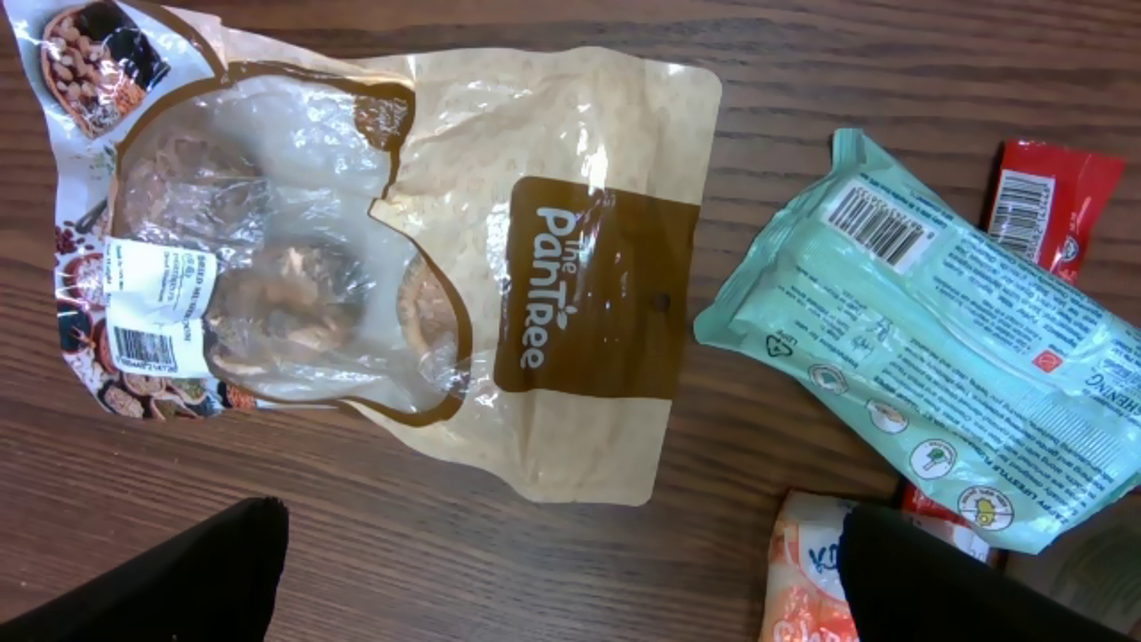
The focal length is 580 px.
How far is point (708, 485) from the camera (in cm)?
21.4
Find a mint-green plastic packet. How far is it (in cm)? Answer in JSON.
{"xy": [927, 339], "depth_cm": 16.9}
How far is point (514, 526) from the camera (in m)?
0.226
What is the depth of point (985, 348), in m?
0.164
